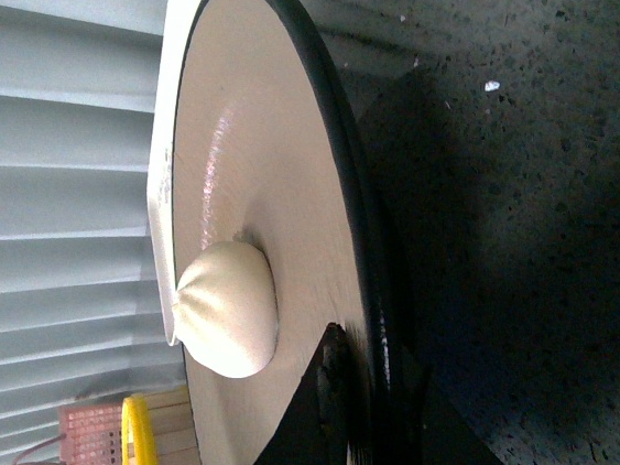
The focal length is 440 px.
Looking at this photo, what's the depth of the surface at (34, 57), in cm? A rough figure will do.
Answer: 51
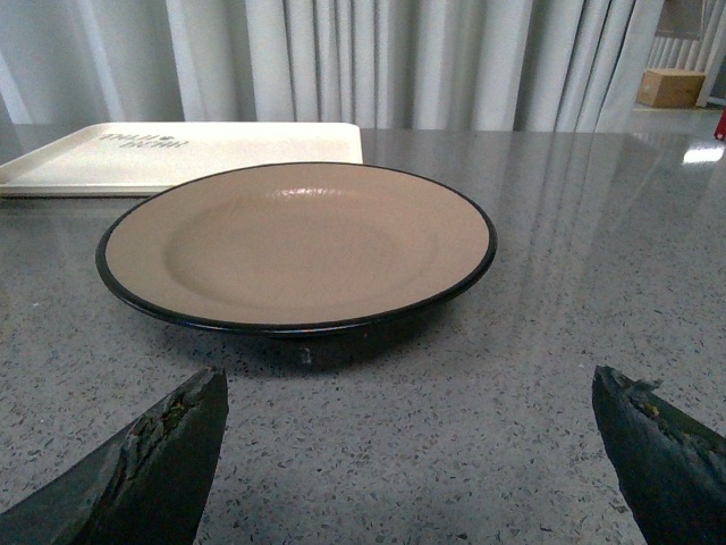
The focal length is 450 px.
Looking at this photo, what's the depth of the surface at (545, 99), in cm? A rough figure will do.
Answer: 67
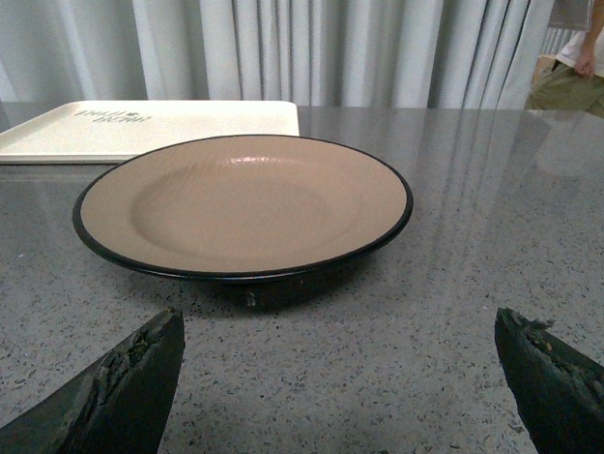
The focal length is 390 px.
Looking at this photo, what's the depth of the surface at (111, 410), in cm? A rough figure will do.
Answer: 7
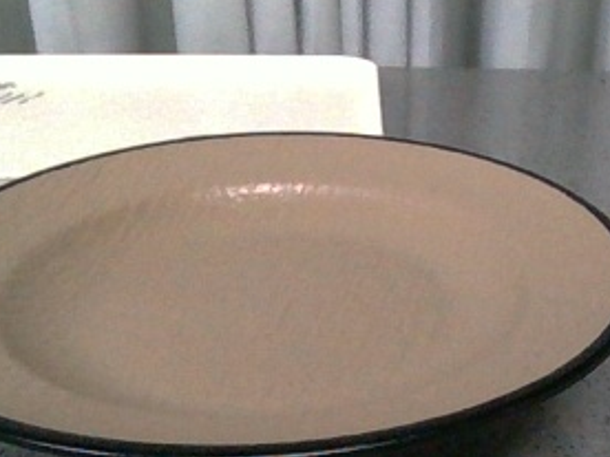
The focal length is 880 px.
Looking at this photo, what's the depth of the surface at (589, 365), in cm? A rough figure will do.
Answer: 20
